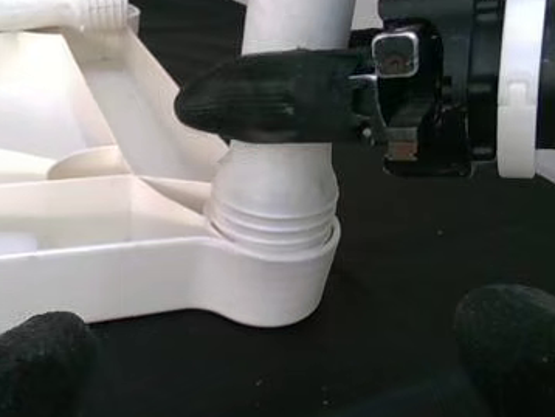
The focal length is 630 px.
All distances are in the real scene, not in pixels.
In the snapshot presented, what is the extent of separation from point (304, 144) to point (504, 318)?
14.0cm

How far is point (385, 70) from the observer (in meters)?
0.191

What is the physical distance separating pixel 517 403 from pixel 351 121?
0.413 ft

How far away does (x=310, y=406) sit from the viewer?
0.739 feet

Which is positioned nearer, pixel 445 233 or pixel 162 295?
pixel 162 295

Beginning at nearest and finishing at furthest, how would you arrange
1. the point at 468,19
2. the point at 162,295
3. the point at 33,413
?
the point at 33,413, the point at 468,19, the point at 162,295

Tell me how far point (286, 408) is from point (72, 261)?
0.297 feet

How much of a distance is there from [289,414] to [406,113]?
10.8 cm

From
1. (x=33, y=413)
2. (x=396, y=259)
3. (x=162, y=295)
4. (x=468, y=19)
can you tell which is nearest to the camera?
(x=33, y=413)

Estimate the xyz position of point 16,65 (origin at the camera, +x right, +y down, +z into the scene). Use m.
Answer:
(-0.157, -0.086, 0.385)

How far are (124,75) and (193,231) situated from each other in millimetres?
226

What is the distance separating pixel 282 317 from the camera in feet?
0.835

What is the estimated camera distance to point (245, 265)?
0.789 feet

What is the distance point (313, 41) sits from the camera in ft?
0.697

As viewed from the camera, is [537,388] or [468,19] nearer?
[537,388]

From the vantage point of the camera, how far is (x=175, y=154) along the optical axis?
362 mm

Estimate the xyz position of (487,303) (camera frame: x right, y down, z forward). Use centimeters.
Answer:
(3.1, 1.4, 9.5)

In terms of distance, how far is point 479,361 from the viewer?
0.090 m

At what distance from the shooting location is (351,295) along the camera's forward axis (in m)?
0.284

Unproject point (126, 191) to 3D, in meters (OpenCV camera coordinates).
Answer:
(-0.057, -0.006, 0.246)

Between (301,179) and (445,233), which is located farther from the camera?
(445,233)

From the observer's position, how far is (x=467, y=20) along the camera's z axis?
0.617 feet

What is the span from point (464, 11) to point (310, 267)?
105 mm
